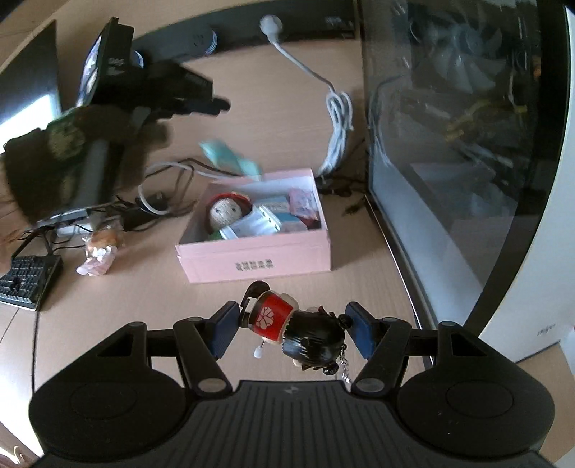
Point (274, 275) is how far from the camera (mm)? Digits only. 357
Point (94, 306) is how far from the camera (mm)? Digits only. 339
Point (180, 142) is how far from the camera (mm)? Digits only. 485
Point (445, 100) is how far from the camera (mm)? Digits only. 181
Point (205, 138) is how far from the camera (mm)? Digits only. 485
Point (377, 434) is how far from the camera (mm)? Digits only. 39
